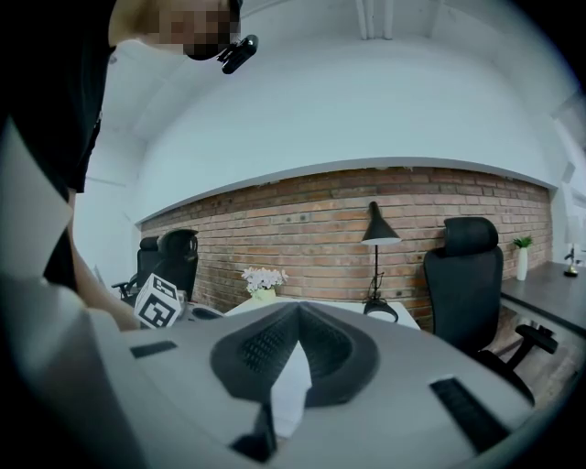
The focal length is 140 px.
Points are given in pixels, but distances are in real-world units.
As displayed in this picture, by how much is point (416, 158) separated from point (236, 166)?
95.9 cm

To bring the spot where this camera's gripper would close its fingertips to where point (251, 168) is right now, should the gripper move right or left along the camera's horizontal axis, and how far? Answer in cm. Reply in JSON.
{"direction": "left", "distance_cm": 25.0}

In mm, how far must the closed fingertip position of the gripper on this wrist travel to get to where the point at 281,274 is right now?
677

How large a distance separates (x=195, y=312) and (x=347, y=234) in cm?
68.3

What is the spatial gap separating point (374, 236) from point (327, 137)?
0.518m

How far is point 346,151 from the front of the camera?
1.846 feet

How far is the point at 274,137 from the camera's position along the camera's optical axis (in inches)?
26.69

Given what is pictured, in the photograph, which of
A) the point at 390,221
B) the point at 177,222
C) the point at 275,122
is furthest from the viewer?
the point at 177,222

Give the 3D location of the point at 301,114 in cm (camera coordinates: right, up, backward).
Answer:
(2.7, 66.9, -63.3)

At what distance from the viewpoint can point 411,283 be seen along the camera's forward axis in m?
0.575

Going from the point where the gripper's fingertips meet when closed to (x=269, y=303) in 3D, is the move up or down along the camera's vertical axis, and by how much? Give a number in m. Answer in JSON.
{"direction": "down", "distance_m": 0.322}

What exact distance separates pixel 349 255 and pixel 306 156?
1.779ft

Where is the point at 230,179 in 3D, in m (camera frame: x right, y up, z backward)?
(-0.407, 0.331, -0.764)

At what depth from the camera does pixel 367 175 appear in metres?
0.660

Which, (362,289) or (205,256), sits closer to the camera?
(362,289)

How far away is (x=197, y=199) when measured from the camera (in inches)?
37.65

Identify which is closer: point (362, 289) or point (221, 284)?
point (362, 289)

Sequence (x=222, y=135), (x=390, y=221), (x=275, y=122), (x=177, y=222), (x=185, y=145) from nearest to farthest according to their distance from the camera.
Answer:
(x=390, y=221)
(x=275, y=122)
(x=222, y=135)
(x=185, y=145)
(x=177, y=222)

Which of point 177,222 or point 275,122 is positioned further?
point 177,222

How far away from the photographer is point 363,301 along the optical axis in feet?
2.093

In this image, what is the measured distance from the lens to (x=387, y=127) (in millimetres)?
499

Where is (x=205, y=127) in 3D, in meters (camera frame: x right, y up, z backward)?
(-0.792, 0.915, -0.893)

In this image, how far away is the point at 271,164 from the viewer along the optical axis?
2.223 ft

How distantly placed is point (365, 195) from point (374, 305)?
546mm

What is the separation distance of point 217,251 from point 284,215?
0.612m

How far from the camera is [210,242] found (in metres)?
1.001

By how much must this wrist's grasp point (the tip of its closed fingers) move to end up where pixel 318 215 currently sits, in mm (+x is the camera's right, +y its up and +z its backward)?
(123, 148, -634)
